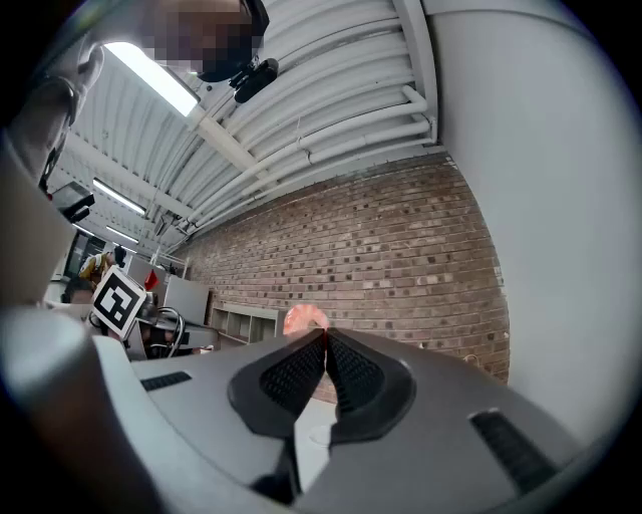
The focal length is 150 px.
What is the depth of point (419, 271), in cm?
79.7
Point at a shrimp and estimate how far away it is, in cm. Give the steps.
Position in the image: (299, 316)
Endpoints: (285, 320), (324, 315)
Size in pixels = sqrt((324 - 285)^2 + (320 - 315)^2) = 39 px
Physical size ≈ 3.3 cm
Distance = focal length * physical size / size in pixels = 150 * 3.3 / 39 = 12.7 cm
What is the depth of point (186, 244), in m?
2.968
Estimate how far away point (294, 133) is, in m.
1.285
